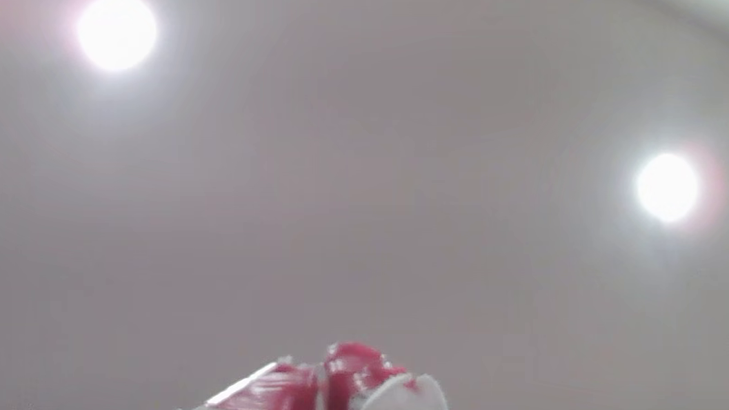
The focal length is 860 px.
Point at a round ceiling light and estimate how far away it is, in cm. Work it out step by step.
Location: (116, 22)
Edge pixels: (80, 46), (155, 16)
Apparent span = √((155 − 80)² + (46 − 16)²) = 81 px
Actual span ≈ 11.5 cm
Depth = focal length × actual span / apparent span = 860 × 11.5 / 81 = 122.1 cm
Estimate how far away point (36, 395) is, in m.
1.07
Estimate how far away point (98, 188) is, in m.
1.14
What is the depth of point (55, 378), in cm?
107.5
